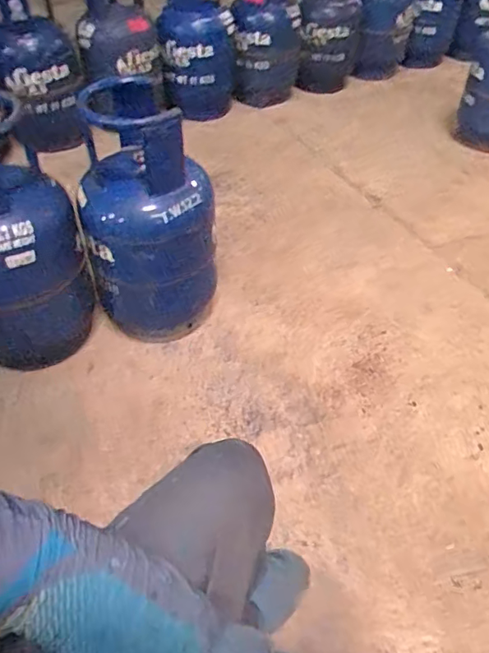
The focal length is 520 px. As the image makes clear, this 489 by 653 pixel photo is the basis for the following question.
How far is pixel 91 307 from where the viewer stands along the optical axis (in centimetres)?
117.5

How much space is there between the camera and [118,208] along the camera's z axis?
101.1 cm

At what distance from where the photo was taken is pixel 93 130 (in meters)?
1.771

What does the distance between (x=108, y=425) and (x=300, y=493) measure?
0.427 meters

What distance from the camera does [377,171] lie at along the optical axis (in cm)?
184.2

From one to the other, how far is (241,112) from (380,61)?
2.636ft

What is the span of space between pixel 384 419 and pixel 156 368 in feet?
1.729

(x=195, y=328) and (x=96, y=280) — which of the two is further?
(x=195, y=328)

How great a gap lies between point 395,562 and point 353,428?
10.71 inches

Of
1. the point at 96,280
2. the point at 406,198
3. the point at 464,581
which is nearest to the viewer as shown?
the point at 464,581

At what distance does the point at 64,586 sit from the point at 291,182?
1.540 metres

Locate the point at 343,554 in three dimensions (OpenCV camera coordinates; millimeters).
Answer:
(178, 409, 953)

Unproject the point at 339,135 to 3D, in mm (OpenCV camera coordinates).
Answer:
(365, -738, 1954)

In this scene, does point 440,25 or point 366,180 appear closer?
point 366,180

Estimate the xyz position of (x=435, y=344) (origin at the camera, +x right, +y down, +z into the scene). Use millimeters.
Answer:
(487, 44, 1319)

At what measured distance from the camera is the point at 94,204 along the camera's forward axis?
1.009 metres

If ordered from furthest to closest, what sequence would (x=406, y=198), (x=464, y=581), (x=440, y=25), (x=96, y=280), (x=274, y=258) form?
(x=440, y=25) > (x=406, y=198) > (x=274, y=258) > (x=96, y=280) > (x=464, y=581)

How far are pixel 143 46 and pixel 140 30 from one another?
6.0 cm

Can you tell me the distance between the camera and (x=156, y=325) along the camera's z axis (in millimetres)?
1237

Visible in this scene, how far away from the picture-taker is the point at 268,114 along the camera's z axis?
1985mm

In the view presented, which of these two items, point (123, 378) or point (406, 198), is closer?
point (123, 378)

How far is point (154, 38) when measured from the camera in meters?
1.730

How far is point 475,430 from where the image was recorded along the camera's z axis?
1.129 metres
